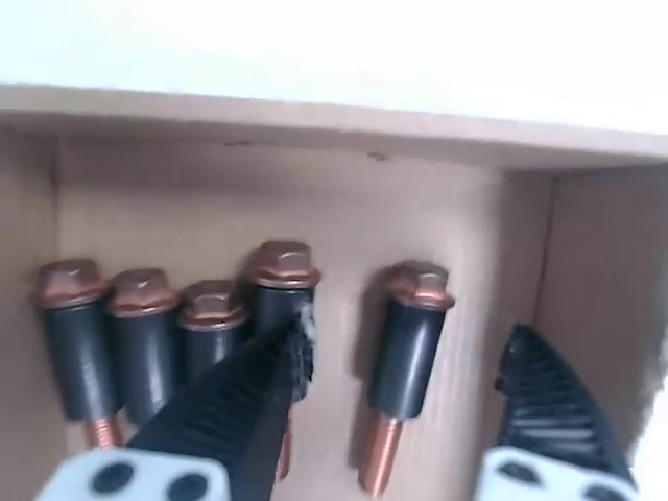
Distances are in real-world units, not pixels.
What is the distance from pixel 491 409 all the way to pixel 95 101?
0.141 m

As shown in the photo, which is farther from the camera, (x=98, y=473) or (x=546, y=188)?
(x=546, y=188)

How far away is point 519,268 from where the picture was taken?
0.148m

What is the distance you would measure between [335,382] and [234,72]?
0.328ft

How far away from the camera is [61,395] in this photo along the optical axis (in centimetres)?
14.1

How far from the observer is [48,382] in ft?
0.473

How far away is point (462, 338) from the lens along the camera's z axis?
0.152 metres

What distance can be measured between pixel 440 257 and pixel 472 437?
6.2 cm

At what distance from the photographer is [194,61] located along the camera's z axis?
0.136 meters

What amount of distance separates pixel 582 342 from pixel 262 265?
91 mm

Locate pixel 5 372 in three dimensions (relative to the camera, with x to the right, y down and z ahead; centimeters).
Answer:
(-9.2, 3.3, 12.7)

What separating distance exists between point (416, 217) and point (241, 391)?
0.243 feet

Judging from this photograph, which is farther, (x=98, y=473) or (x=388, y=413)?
(x=388, y=413)

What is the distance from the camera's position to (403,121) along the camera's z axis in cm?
8.8

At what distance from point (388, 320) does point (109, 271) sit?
87 mm

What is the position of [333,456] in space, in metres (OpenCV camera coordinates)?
(-0.004, 0.069, 0.158)

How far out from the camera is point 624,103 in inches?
5.55

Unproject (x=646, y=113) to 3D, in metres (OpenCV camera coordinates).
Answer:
(0.091, -0.041, 0.142)

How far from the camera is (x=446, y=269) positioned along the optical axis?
5.69 inches

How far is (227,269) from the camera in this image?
0.477 feet
